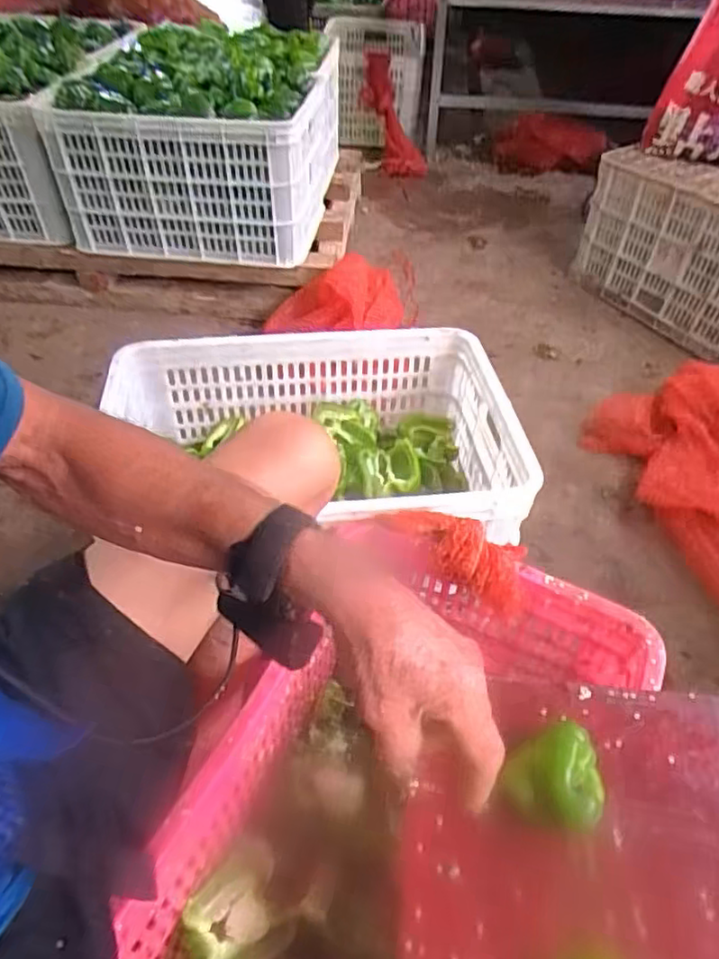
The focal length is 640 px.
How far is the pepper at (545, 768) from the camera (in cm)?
48.9
